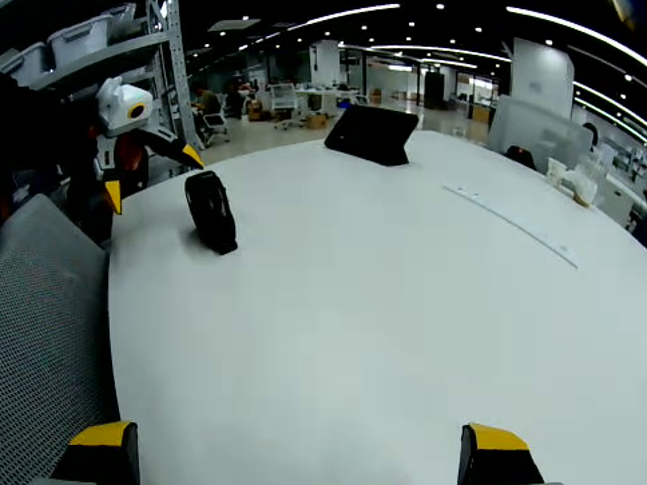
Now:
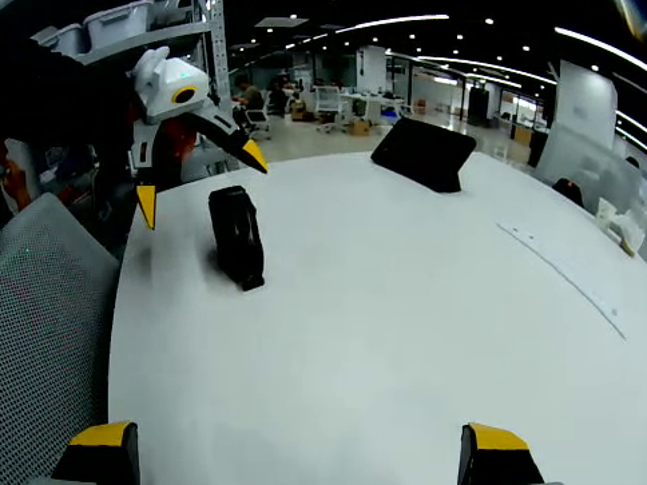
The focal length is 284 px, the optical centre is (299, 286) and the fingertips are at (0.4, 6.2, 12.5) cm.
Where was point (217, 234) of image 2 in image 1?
[193, 212]
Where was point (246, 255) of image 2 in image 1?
[220, 226]
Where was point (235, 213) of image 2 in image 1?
[209, 190]
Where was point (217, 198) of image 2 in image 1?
[192, 181]
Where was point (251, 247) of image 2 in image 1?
[224, 218]
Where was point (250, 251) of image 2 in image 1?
[224, 222]
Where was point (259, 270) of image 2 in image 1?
[233, 236]
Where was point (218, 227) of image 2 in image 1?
[195, 205]
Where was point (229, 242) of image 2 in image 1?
[205, 216]
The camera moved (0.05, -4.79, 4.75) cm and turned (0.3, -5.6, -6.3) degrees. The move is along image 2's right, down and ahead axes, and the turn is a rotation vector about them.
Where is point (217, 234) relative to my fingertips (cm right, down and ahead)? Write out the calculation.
Match in image 1: (193, 212)
Lens distortion: too large to triangulate
Depth by eye: about 28.0 cm
Right of the camera: about -8.5 cm
Down from the camera: about -5.4 cm
Offset = (right, down, depth) - fingertips = (-8.5, -5.4, 28.0) - (0.4, 6.2, 12.5) = (-8.9, -11.6, 15.5) cm
Between the fingers? no
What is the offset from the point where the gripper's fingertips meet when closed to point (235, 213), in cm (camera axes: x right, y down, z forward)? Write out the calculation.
Match in image 1: (209, 190)
Lens distortion: too large to triangulate
Depth by eye: about 26.9 cm
Right of the camera: about -6.3 cm
Down from the camera: about -7.3 cm
Offset = (right, down, depth) - fingertips = (-6.3, -7.3, 26.9) - (0.4, 6.2, 12.5) = (-6.7, -13.5, 14.4) cm
Between the fingers? no
